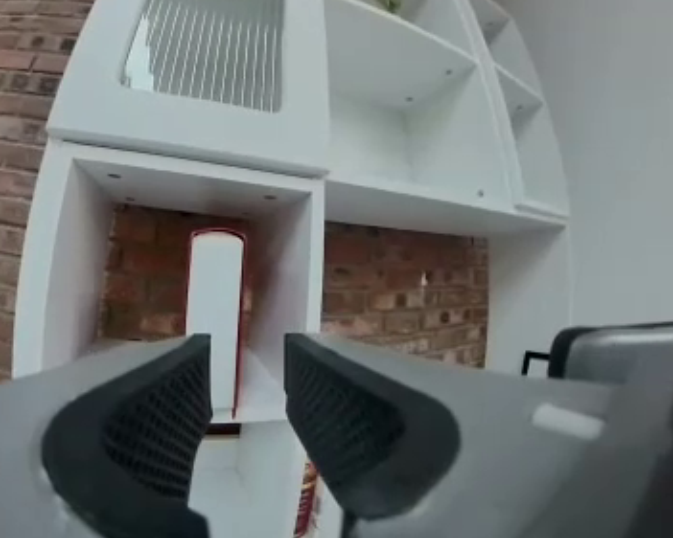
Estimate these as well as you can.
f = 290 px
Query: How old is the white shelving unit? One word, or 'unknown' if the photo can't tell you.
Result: Unknown
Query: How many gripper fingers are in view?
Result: There are two gripper fingers in view.
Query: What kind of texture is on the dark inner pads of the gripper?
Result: They have a fine grid-like mesh texture.
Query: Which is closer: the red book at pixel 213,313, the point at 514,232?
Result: The red book at pixel 213,313
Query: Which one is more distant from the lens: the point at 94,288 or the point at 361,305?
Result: The point at 361,305
